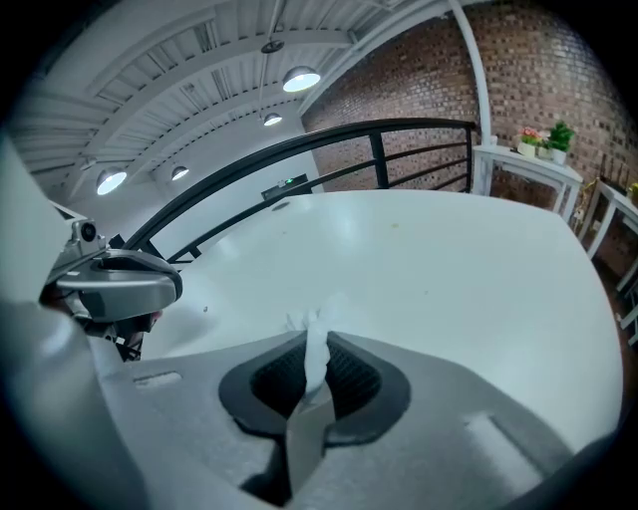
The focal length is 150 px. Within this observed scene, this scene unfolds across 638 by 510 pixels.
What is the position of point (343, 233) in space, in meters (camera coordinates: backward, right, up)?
(-0.230, 0.033, 0.039)

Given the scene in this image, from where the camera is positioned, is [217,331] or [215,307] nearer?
[217,331]

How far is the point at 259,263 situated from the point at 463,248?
0.282 m

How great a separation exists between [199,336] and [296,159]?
609.8cm

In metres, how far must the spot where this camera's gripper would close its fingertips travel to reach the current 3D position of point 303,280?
0.077

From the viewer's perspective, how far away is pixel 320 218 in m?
0.301

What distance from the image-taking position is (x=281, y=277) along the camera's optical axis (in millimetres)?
194

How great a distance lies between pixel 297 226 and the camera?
12.14 inches

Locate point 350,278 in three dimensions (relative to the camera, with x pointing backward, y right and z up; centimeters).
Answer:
(-15.6, 3.0, -2.0)

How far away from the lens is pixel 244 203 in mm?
4841

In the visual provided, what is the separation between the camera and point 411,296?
118mm

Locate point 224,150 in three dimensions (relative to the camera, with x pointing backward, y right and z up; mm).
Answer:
(-3778, -3124, 3492)

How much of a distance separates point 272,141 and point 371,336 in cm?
605.9

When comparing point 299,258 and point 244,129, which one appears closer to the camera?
point 299,258

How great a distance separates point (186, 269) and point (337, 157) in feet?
15.052

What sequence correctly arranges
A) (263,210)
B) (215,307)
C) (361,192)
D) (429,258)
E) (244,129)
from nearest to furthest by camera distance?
(429,258) → (215,307) → (361,192) → (263,210) → (244,129)

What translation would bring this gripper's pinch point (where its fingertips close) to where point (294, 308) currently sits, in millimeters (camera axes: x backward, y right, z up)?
(-42, -21, 3)

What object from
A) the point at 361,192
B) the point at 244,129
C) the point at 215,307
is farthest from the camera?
the point at 244,129

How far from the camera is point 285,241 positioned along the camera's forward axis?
272 mm

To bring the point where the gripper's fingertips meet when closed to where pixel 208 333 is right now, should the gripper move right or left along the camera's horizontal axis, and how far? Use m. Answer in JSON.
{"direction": "left", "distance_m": 0.134}

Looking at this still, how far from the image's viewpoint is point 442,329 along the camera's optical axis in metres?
0.088

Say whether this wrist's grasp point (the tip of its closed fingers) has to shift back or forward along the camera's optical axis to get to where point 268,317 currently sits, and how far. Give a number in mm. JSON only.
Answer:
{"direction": "forward", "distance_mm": 42}

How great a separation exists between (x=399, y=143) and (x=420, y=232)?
285.0 cm

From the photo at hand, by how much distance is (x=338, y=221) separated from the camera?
26.7cm

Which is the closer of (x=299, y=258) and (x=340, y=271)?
(x=340, y=271)

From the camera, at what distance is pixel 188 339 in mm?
152

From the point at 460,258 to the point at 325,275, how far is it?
0.486 ft
